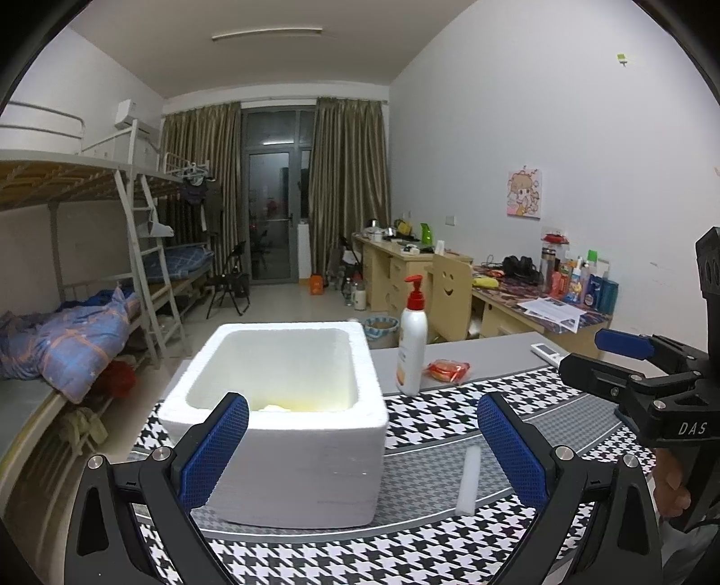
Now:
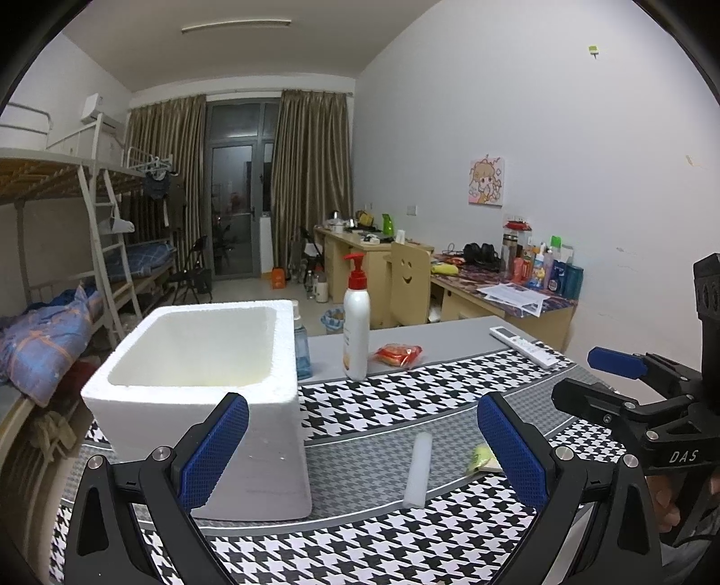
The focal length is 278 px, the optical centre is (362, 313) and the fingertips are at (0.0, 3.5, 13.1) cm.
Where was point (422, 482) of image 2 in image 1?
[472, 492]
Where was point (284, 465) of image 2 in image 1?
[365, 480]
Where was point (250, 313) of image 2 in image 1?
[321, 334]
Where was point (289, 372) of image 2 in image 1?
[377, 397]
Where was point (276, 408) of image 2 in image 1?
[370, 431]
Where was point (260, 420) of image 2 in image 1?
[351, 441]
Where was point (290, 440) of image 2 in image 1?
[376, 458]
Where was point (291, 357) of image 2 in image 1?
[374, 382]
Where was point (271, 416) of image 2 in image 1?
[363, 439]
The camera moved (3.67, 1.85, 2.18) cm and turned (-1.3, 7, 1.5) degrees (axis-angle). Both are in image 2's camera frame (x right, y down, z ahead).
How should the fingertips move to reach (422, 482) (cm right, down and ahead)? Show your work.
Match in image 1: (472, 492)
Lens distortion: too large to triangulate
Depth by eye: about 25.4 cm
Right of the camera: about 6.5 cm
Down from the camera: about 18.2 cm
From the fingertips = (right, down, depth) - fingertips = (6.5, 18.2, 25.4) - (0.0, 3.5, 13.1) = (6.5, 14.7, 12.3) cm
Between the fingers? no
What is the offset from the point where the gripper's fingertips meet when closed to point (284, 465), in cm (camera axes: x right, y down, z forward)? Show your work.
Match in image 1: (365, 480)
Lens distortion: too large to triangulate
Depth by eye: about 17.1 cm
Right of the camera: about -5.6 cm
Down from the camera: about 10.9 cm
From the fingertips = (right, down, depth) - fingertips = (-5.6, 10.9, 17.1) - (0.0, 3.5, 13.1) = (-5.6, 7.4, 4.0) cm
Between the fingers? no
